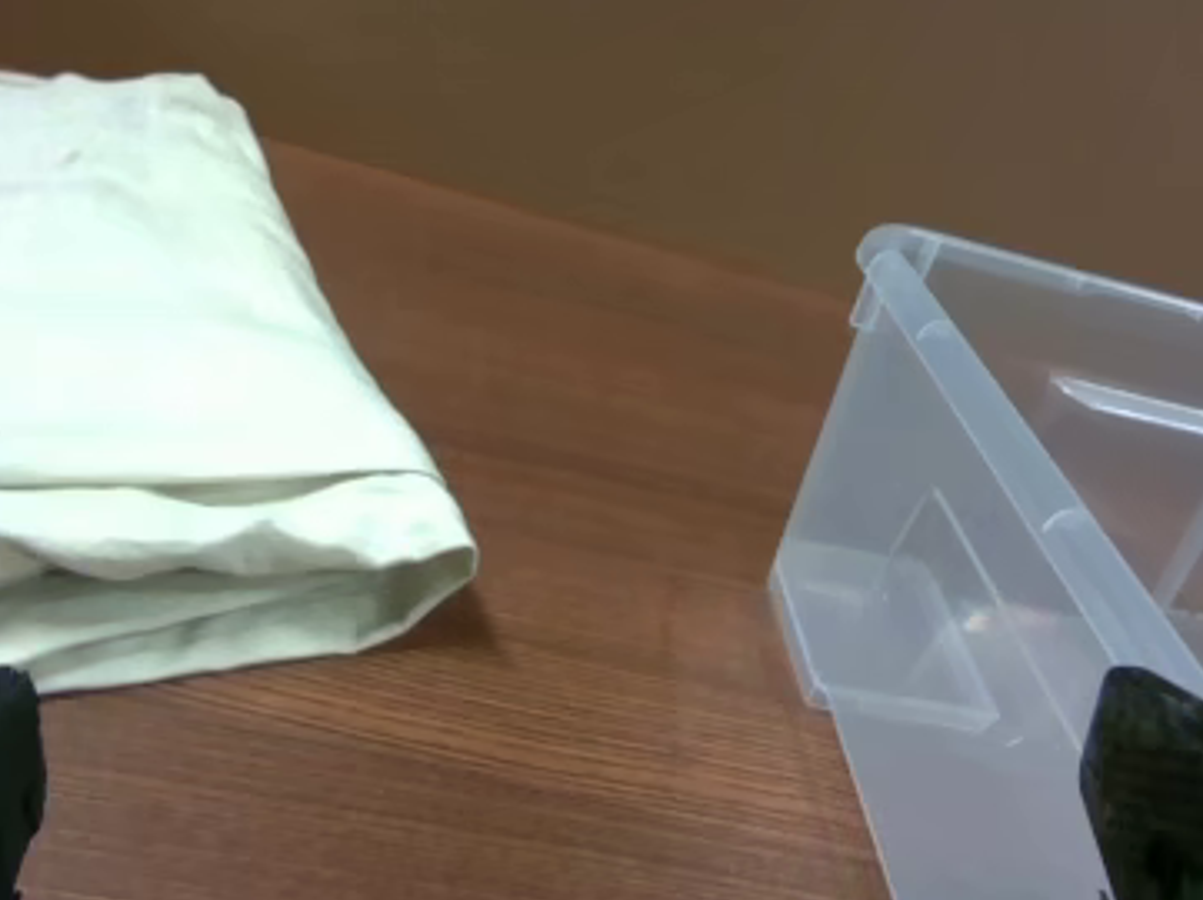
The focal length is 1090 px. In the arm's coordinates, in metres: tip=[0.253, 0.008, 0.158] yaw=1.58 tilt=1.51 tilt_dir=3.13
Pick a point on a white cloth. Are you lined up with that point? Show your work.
White cloth: pixel (98, 465)
Spot straight below the gripper: below the picture
Offset right in the picture ≈ -0.092 m
Offset up in the picture ≈ 0.170 m
Picture right, in the arm's axes = (cos(yaw), sin(yaw)) = (cos(1.58), sin(1.58)) = (-0.009, 1.000)
Picture up, in the arm's axes = (-sin(yaw), cos(yaw)) = (-1.000, -0.009)
Move = offset right · picture right + offset up · picture up = -0.092 · (-0.009, 1.000) + 0.170 · (-1.000, -0.009) = (-0.169, -0.094) m
Goal = tip + move = (0.253, 0.008) + (-0.169, -0.094) = (0.084, -0.086) m
Length of the move = √((-0.169)² + (-0.094)²) = 0.193 m
Lined up (within 0.02 m)? 0.193 ≥ 0.02, so no
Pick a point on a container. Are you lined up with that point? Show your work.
Container: pixel (1144, 481)
Spot straight below the gripper: below the picture
Offset right in the picture ≈ 0.253 m
Offset up in the picture ≈ 0.254 m
Picture right, in the arm's axes = (cos(yaw), sin(yaw)) = (cos(1.58), sin(1.58)) = (-0.009, 1.000)
Picture up, in the arm's axes = (-sin(yaw), cos(yaw)) = (-1.000, -0.009)
Move = offset right · picture right + offset up · picture up = 0.253 · (-0.009, 1.000) + 0.254 · (-1.000, -0.009) = (-0.256, 0.251) m
Goal = tip + move = (0.253, 0.008) + (-0.256, 0.251) = (-0.003, 0.259) m
Length of the move = √((-0.256)² + 0.251²) = 0.359 m
Lined up (within 0.02 m)? 0.359 ≥ 0.02, so no
